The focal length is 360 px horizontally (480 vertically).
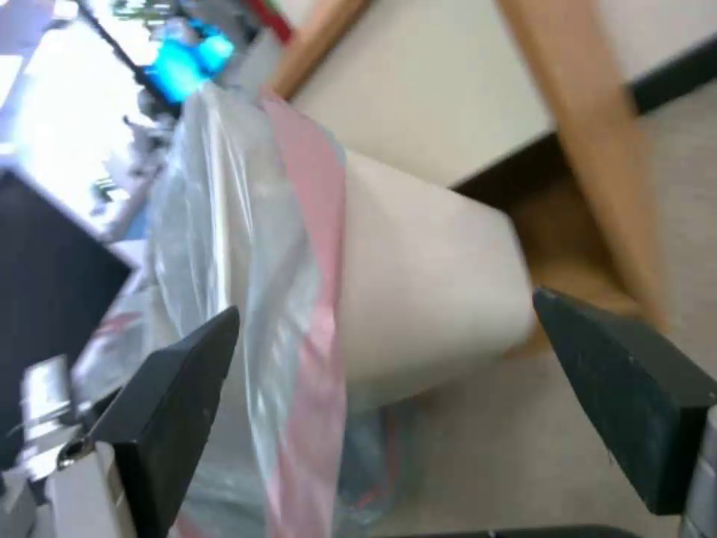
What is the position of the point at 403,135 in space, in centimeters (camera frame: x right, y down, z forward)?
(4.5, -10.4, 37.3)

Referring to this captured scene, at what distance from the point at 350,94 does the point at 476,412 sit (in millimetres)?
393

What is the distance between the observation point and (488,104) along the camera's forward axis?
33.3 cm

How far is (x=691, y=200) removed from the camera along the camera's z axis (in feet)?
1.499

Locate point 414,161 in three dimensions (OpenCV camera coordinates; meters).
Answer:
(0.059, -0.089, 0.390)

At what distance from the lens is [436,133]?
0.364m

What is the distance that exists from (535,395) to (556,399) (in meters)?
0.027

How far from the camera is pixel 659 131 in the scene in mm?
535

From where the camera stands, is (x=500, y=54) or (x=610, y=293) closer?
(x=500, y=54)

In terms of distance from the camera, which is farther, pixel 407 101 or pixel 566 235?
pixel 566 235

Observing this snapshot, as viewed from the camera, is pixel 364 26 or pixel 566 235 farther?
pixel 566 235

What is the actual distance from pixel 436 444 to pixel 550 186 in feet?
1.138

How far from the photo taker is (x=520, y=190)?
57.9 centimetres

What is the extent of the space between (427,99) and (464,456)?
388 millimetres

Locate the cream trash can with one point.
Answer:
(434, 292)

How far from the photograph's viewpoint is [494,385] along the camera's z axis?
1.781 ft

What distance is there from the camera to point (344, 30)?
0.321 metres

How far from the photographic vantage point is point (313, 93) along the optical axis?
1.204 feet
